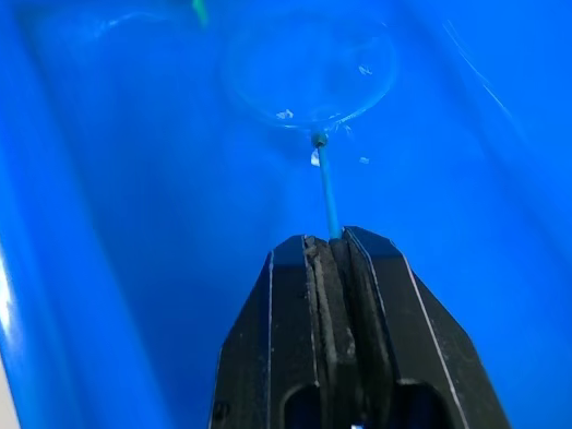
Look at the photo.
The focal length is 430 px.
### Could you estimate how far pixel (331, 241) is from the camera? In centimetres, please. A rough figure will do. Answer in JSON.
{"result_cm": 9}

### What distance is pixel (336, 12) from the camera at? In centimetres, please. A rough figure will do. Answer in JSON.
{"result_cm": 18}

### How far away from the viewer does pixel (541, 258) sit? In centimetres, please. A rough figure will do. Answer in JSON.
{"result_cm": 16}

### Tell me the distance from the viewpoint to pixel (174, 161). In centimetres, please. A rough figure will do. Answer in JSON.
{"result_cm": 16}

